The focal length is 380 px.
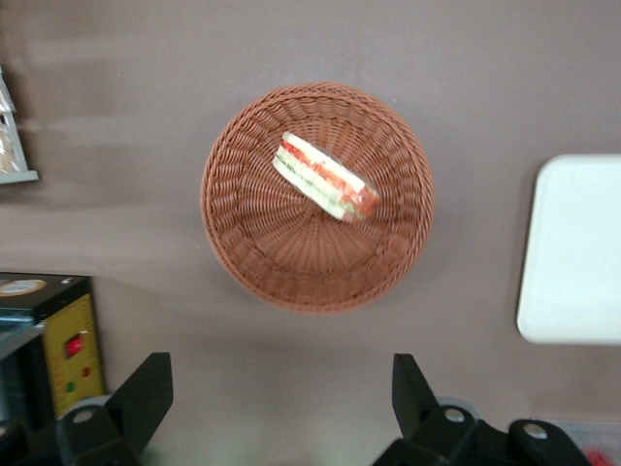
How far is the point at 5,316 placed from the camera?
0.458 m

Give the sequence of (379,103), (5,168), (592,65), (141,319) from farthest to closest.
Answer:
1. (141,319)
2. (5,168)
3. (592,65)
4. (379,103)

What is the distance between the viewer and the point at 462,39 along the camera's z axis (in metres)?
0.463

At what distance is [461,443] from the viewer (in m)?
0.093

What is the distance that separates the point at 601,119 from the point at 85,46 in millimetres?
673

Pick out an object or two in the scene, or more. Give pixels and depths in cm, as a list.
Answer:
- basket [255, 255]: 52.9 cm
- sandwich [324, 178]: 41.1 cm

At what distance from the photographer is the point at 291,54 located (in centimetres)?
47.9

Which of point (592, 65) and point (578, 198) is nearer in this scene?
point (592, 65)

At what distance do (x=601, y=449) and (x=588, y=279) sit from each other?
0.928ft

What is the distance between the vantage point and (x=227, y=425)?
63.4 centimetres

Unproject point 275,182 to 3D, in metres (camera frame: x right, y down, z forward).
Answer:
(-0.051, -0.075, 0.504)

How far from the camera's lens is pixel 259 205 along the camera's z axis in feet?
1.704

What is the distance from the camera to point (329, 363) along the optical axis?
1.939 ft

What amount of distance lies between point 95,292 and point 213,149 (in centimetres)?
31.5

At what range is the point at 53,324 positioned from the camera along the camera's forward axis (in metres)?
0.493

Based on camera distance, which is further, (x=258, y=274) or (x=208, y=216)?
(x=258, y=274)

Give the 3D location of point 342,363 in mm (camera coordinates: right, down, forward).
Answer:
(45, 197, 590)

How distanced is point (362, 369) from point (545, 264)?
0.309m
